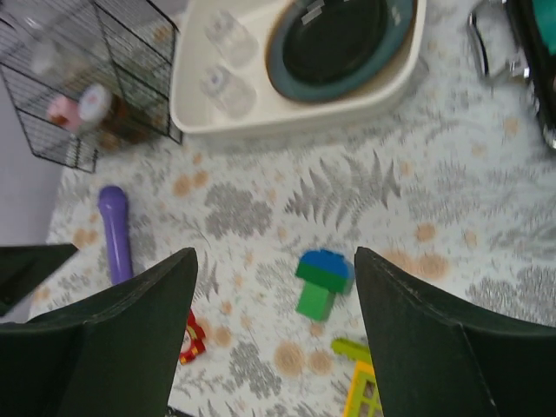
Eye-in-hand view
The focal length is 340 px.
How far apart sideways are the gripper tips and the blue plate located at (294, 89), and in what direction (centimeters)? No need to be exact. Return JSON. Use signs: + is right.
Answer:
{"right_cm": 2}
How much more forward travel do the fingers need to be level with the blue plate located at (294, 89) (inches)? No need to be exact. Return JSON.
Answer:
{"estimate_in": 14}
